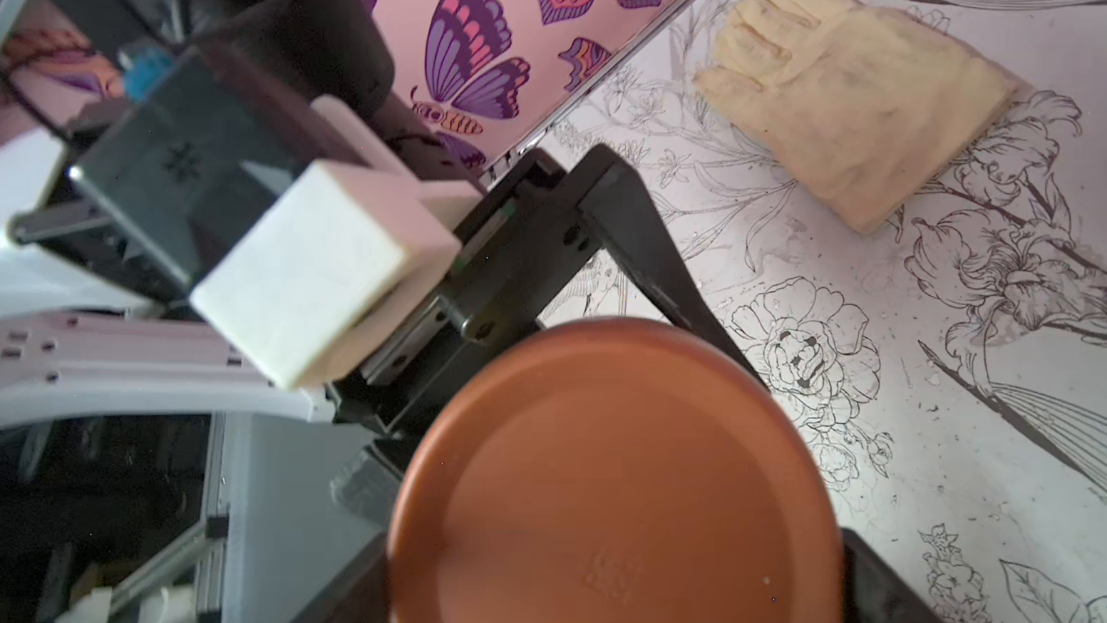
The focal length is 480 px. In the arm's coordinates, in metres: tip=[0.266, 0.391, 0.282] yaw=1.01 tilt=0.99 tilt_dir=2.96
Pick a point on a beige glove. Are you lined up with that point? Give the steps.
Beige glove: at (858, 92)
Going straight down, the gripper lands at: (614, 562)
Gap right in the image ≈ 0.078 m
Gap up in the image ≈ 0.293 m
Image right, in the arm's axes = (cos(yaw), sin(yaw)) = (cos(1.01), sin(1.01)) = (0.532, 0.847)
Image up, in the arm's axes = (-sin(yaw), cos(yaw)) = (-0.847, 0.532)
Move = gap right · image right + gap up · image up = 0.078 · (0.532, 0.847) + 0.293 · (-0.847, 0.532) = (-0.207, 0.222) m
New position = tip + move = (0.266, 0.391) + (-0.207, 0.222) = (0.059, 0.613) m
Distance to move = √((-0.207)² + 0.222²) = 0.304 m
Lined up (within 0.02 m)? 0.304 ≥ 0.02, so no
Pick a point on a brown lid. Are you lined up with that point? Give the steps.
Brown lid: at (616, 547)
Going straight down, the gripper lands at: (614, 562)
Gap right in the image ≈ 0.008 m
Gap up in the image ≈ 0.003 m
Image right, in the arm's axes = (cos(yaw), sin(yaw)) = (cos(1.01), sin(1.01)) = (0.532, 0.847)
Image up, in the arm's axes = (-sin(yaw), cos(yaw)) = (-0.847, 0.532)
Move = gap right · image right + gap up · image up = 0.008 · (0.532, 0.847) + 0.003 · (-0.847, 0.532) = (0.002, 0.008) m
New position = tip + move = (0.266, 0.391) + (0.002, 0.008) = (0.268, 0.399) m
Distance to move = √(0.002² + 0.008²) = 0.008 m
Lined up (within 0.02 m)? 0.008 < 0.02, so yes
